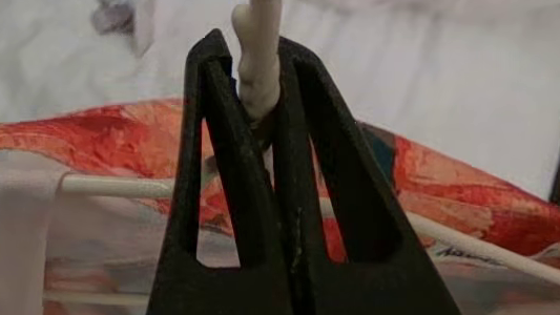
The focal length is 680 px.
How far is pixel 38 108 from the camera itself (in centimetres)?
74.2

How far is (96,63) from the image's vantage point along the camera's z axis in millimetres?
798

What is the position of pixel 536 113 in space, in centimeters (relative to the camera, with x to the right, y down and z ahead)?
(35.7, -6.4, 99.7)

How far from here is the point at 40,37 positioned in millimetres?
791

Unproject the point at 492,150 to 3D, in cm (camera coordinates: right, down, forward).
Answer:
(27.3, -1.2, 92.4)

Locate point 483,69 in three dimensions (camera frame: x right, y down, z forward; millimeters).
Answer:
(287, -127, 995)

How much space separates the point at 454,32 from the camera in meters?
1.006

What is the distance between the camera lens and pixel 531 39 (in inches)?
41.76

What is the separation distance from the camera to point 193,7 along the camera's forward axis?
2.905 ft

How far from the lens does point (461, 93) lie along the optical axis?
0.956 metres

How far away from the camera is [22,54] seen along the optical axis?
0.772 metres

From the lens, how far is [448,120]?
3.028 ft
